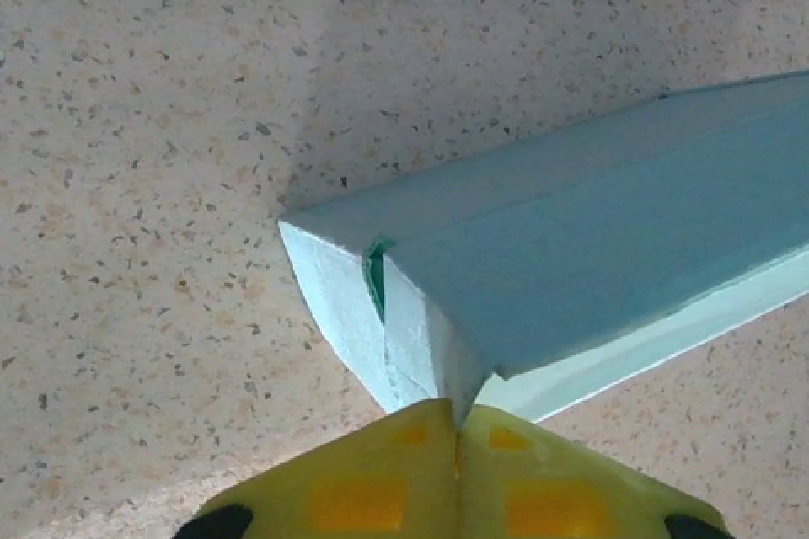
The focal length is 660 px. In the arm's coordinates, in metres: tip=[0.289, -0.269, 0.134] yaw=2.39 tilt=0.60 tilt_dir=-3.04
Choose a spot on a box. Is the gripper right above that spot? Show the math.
Box: at (651, 218)
Going straight down, the gripper lands at: (379, 370)
Error right in the picture ≈ 0.036 m
Error up in the picture ≈ 0.031 m
Picture right, in the arm's axes = (cos(yaw), sin(yaw)) = (cos(2.39), sin(2.39)) = (-0.731, 0.683)
Picture up, in the arm's axes = (-sin(yaw), cos(yaw)) = (-0.683, -0.731)
Move = error right × picture right + error up × picture up = 0.036 × (-0.731, 0.683) + 0.031 × (-0.683, -0.731) = (-0.047, 0.002) m
Goal = tip + move = (0.289, -0.269) + (-0.047, 0.002) = (0.242, -0.267) m
Length of the move = √((-0.047)² + 0.002²) = 0.047 m
Lined up (within 0.02 m)? 0.047 ≥ 0.02, so no
